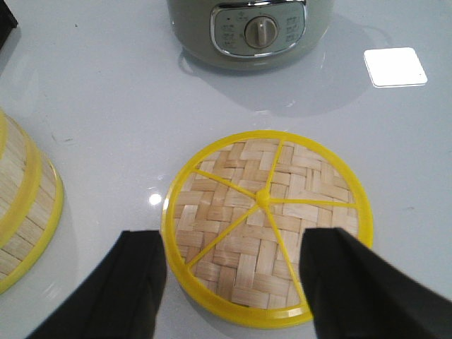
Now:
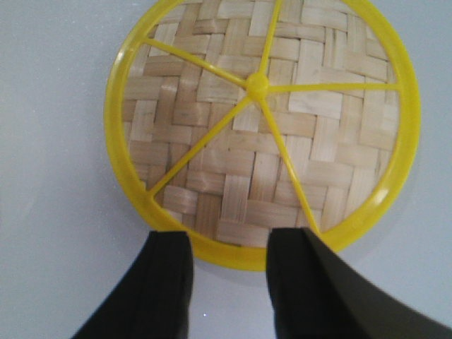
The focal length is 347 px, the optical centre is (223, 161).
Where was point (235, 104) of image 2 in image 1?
[248, 209]
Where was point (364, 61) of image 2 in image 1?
[332, 189]
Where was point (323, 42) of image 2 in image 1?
[305, 176]
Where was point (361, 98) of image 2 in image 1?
[331, 211]
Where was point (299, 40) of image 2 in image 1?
[290, 174]
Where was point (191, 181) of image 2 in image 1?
[216, 258]
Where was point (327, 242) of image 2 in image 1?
hidden
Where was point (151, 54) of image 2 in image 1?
[196, 178]
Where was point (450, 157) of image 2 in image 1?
[400, 258]
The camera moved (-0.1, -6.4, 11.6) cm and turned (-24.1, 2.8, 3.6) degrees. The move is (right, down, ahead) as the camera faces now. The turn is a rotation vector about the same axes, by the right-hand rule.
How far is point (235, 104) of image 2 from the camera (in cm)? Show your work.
In image 1: (248, 209)
Lens distortion: small
With the camera's turn undone = (248, 209) rotated by (24.1, -2.8, -3.6) degrees = (230, 59)
Disparity in y = 59 - 104 = -45 px
Pixels from centre = 59 - 161 = -102 px
Depth = (focal length * move down - pixels from centre * move ahead) / disparity = (347 * (-6.4) - (-102) * 11.6) / (-45) = (-2220.8 - (-1183.2)) / (-45) = -1037.6 / (-45) = 23.1 cm
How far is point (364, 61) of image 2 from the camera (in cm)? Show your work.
In image 1: (332, 189)
Lens distortion: small
With the camera's turn undone = (332, 189) rotated by (24.1, -2.8, -3.6) degrees = (316, 32)
Disparity in x = 316 - 364 = -48 px
Pixels from centre = 316 - 223 = 93 px
Depth = (focal length * move right - pixels from centre * move ahead) / disparity = (347 * (-0.1) - 93 * 11.6) / (-48) = (-34.7 - 1078.8) / (-48) = -1113.5 / (-48) = 23.2 cm
